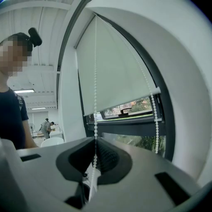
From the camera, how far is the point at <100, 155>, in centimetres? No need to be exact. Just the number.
8
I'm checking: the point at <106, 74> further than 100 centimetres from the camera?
No
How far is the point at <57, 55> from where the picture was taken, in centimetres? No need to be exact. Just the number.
93
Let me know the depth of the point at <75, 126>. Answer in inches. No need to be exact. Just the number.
25
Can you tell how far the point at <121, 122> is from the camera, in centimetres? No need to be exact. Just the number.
37
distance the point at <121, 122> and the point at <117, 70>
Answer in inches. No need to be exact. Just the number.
12
